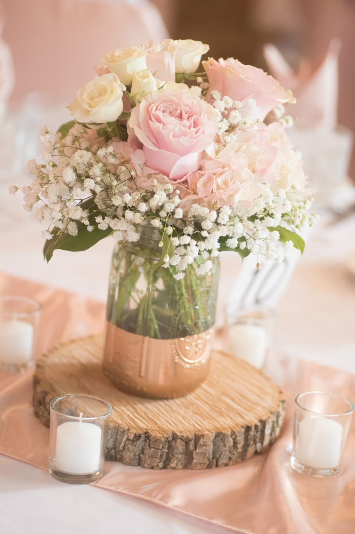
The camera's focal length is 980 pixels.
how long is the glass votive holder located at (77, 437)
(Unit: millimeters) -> approximately 69 millimeters
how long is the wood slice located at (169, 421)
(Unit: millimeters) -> approximately 209 millimeters
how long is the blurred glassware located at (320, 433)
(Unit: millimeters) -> approximately 69 millimeters
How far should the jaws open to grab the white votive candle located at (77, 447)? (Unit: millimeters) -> approximately 41 millimeters
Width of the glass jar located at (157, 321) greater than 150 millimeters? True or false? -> false
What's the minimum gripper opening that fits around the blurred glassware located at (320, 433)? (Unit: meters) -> approximately 0.044 meters
